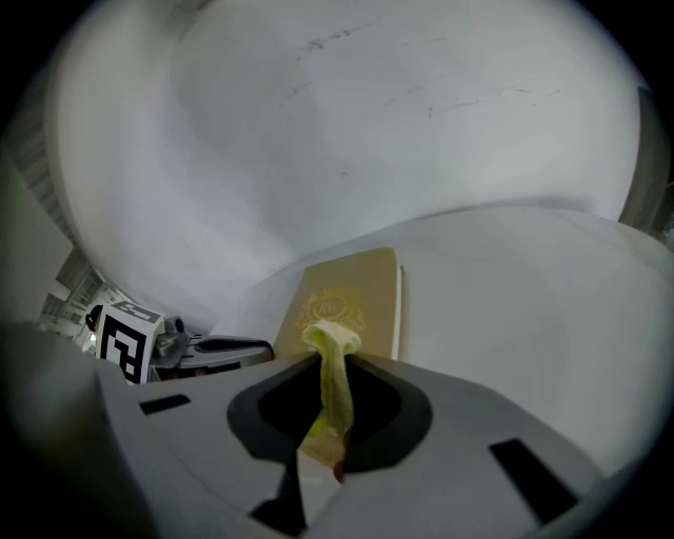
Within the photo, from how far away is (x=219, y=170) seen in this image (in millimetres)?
229

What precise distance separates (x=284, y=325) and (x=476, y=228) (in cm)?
31.1

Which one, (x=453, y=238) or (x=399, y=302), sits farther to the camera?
(x=453, y=238)

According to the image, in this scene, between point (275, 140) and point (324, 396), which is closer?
point (324, 396)

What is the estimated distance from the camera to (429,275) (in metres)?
0.189

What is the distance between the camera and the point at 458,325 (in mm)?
135

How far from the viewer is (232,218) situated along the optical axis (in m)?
0.309

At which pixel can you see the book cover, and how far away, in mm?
(353, 291), 176 mm

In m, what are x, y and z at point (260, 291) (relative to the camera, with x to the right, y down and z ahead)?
(-0.198, 0.052, 0.390)

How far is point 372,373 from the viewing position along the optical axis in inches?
2.75

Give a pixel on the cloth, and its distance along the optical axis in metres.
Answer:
[335,374], 0.086 metres

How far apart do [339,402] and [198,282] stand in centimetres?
72.4

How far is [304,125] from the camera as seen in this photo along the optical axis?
18.1cm

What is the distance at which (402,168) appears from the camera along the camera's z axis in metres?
0.212

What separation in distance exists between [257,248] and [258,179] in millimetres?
175

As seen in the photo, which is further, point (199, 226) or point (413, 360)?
point (199, 226)

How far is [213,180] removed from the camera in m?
0.244

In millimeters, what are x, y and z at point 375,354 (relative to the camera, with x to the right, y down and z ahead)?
(32, 69, 121)

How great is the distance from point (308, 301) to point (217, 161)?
30.3cm
